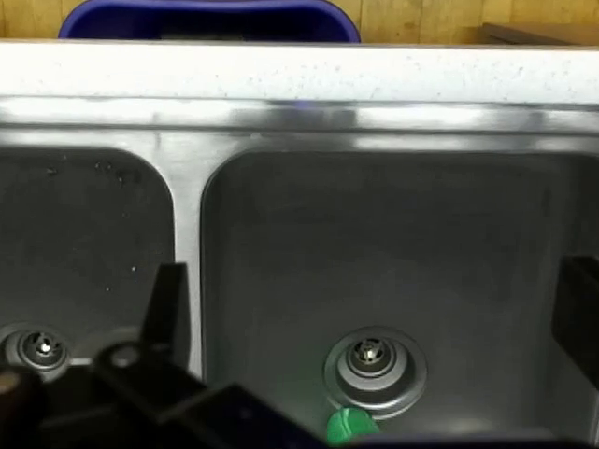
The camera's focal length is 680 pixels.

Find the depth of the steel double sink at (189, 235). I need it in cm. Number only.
55.6
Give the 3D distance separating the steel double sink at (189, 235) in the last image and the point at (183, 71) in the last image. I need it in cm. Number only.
13.4
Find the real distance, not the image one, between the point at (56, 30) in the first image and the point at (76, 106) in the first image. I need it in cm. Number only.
103.1
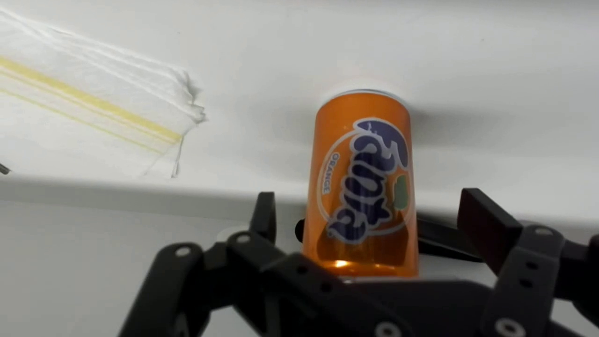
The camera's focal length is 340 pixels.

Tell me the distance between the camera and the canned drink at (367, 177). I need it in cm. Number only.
16.7
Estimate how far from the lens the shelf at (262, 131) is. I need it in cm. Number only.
23.8
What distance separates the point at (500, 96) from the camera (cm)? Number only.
18.6
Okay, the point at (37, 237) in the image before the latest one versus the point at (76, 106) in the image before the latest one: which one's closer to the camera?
point at (76, 106) in the image before the latest one
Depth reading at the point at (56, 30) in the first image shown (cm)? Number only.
142.6
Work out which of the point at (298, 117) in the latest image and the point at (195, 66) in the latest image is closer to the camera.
point at (195, 66) in the latest image
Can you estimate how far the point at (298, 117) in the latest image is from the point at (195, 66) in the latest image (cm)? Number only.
6.9
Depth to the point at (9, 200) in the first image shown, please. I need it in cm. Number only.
65.9
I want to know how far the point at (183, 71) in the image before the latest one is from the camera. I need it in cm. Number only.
51.0
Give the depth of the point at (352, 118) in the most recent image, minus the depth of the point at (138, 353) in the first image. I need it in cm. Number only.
6.7
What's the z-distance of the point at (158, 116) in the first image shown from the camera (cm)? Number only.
52.0
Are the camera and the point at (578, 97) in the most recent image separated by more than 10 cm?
Yes.
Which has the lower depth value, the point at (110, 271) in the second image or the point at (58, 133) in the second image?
point at (58, 133) in the second image
